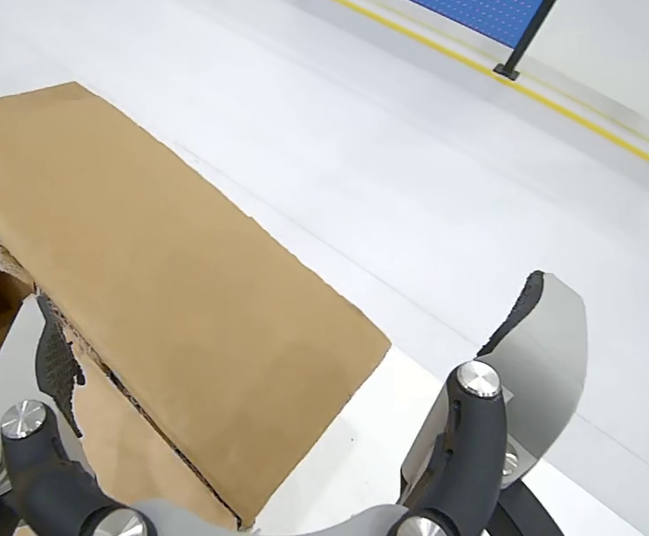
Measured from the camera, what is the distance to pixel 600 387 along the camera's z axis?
130.8cm

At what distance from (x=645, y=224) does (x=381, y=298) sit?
1399 mm

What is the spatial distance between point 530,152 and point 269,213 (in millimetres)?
1346

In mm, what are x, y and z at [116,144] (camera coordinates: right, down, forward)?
(-137, -78, 256)

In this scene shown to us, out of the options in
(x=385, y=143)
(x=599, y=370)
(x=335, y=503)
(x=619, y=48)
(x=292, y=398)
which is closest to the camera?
(x=292, y=398)

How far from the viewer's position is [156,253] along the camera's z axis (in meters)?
0.216

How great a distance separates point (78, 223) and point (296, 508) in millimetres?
248

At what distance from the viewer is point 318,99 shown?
1.825 meters

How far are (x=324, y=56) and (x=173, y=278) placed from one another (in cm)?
213.1

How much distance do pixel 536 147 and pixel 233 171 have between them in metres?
1.455

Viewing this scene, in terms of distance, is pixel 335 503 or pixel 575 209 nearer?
pixel 335 503

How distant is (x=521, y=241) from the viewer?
1.602m

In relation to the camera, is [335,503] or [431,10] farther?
[431,10]

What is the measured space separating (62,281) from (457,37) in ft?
9.375

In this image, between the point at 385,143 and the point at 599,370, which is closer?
the point at 599,370

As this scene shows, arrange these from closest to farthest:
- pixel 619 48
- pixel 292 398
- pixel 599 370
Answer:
1. pixel 292 398
2. pixel 599 370
3. pixel 619 48

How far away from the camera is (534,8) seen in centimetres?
225.3

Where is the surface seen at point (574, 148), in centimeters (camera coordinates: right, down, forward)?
(120.5, -57.6, 212.5)

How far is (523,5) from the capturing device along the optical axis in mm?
2262

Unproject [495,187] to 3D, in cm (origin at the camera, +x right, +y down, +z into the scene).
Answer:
(66.7, -31.9, 175.9)

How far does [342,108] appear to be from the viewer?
1818 millimetres

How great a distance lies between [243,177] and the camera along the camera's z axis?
1427mm

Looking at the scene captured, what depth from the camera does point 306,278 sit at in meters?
0.239
